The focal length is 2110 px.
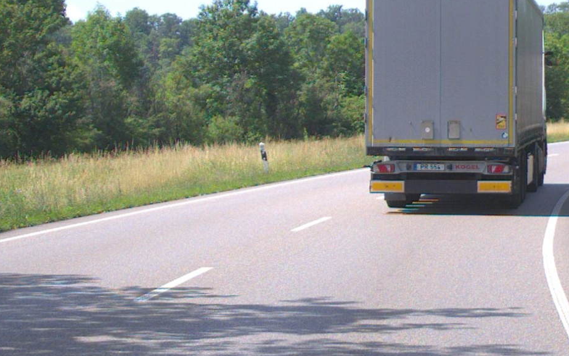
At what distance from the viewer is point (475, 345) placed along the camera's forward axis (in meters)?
14.8

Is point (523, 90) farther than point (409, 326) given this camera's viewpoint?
Yes

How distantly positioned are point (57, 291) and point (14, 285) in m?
0.84

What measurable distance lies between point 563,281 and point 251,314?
182 inches

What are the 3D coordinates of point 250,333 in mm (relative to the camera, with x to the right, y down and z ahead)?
(-248, 1127, 15442)

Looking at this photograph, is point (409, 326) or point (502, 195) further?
point (502, 195)

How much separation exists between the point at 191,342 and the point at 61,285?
5.51 metres

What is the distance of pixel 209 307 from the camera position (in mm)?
17737

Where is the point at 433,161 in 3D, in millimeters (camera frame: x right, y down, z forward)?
(2435, -267, 34380)

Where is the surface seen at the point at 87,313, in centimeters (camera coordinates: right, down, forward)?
(-158, 108, 1702)

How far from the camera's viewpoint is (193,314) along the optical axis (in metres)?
17.2

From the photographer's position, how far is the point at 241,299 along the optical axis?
18534 mm

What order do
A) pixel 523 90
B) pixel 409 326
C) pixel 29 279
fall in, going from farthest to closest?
pixel 523 90
pixel 29 279
pixel 409 326

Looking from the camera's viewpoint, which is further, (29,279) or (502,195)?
(502,195)

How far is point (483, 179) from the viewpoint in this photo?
34.9m

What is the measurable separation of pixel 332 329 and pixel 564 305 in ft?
9.65

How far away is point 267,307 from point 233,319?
121cm

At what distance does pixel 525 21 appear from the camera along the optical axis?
33.8m

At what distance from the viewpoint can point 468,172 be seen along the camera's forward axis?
34484 mm

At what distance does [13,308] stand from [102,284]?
2447mm

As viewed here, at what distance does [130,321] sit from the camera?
16.5 meters

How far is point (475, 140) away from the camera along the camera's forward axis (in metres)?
34.3

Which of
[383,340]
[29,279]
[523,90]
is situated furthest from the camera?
[523,90]
